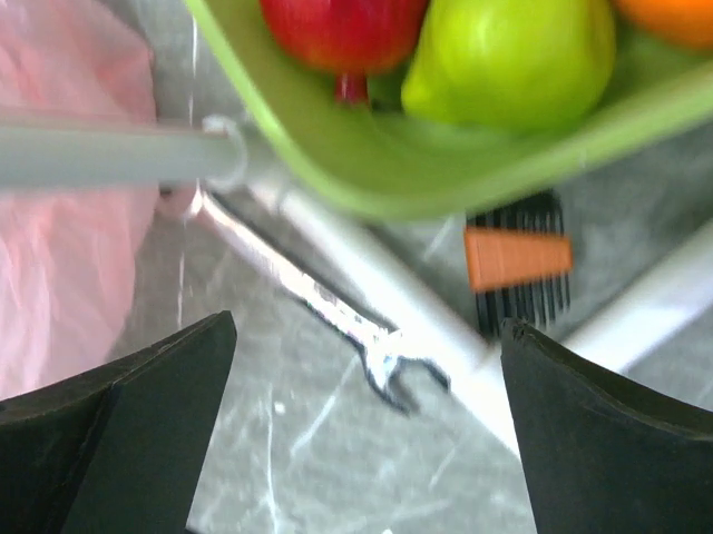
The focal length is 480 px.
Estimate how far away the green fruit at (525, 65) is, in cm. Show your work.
Physical span ≈ 7.6 cm
Edge pixels: (411, 65), (613, 65)
Span in the image = 613 - 411 = 202 px
Depth = focal length × physical span / span in the image = 480 × 7.6 / 202 = 18.1 cm
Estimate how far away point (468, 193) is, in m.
0.16
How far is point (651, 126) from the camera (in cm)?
13.9
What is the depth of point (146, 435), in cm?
9.5
